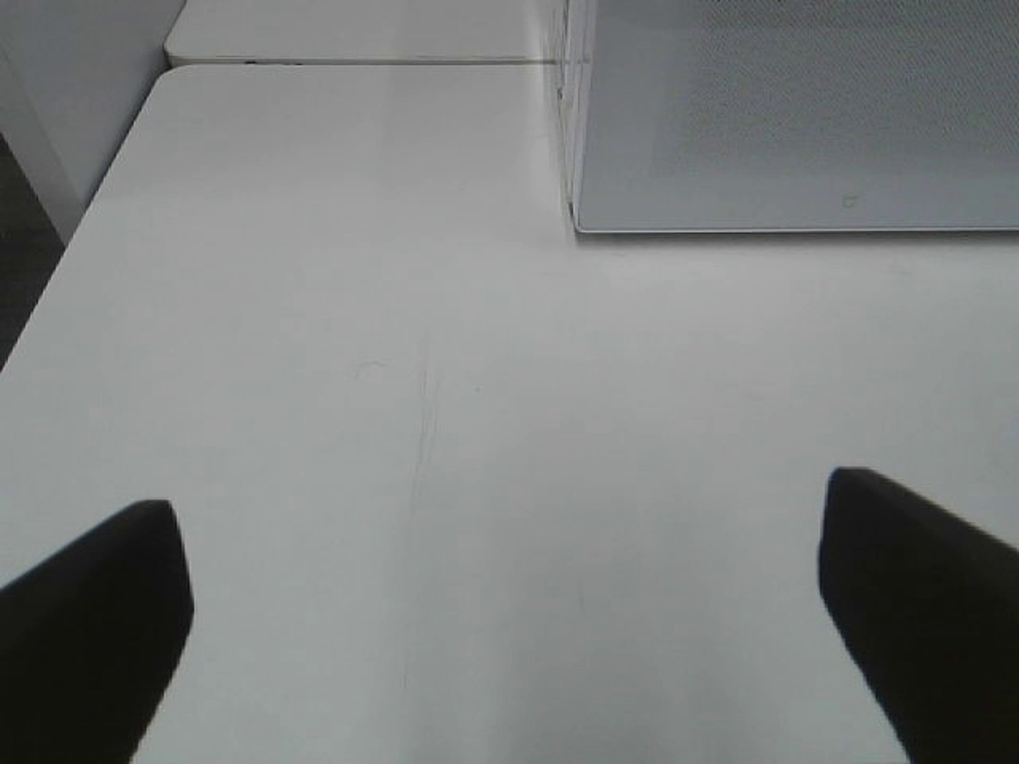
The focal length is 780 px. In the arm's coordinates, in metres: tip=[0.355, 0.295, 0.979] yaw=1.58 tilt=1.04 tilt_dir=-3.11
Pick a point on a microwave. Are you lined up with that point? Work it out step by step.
Microwave: at (717, 115)
Going straight down, the gripper lands: below the image
Offset right in the image ≈ 0.122 m
Offset up in the image ≈ 0.345 m
Image right, in the arm's axes = (cos(yaw), sin(yaw)) = (cos(1.58), sin(1.58)) = (-0.009, 1.000)
Image up, in the arm's axes = (-sin(yaw), cos(yaw)) = (-1.000, -0.009)
Move = offset right × image right + offset up × image up = 0.122 × (-0.009, 1.000) + 0.345 × (-1.000, -0.009) = (-0.346, 0.119) m
New position = tip + move = (0.355, 0.295) + (-0.346, 0.119) = (0.009, 0.414) m
Length of the move = √((-0.346)² + 0.119²) = 0.366 m
Lined up (within 0.02 m)? 0.366 ≥ 0.02, so no
